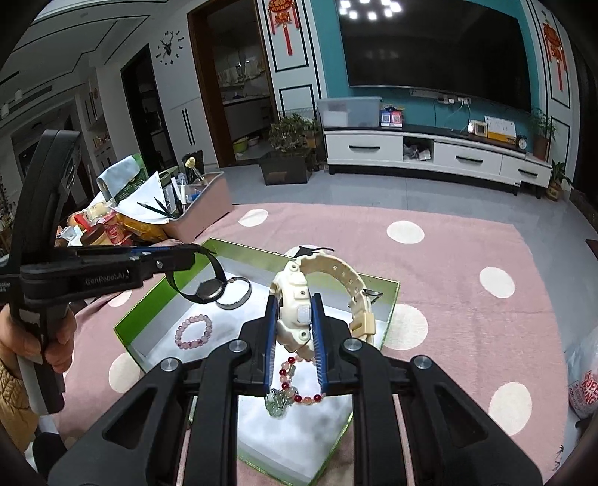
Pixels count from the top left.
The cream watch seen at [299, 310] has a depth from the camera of 106 mm.
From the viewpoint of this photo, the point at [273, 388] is 204 mm away.
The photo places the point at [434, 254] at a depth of 332 mm.
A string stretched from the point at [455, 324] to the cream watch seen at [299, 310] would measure 244 mm.
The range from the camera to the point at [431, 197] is 1343 mm.
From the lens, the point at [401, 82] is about 1339 mm away.
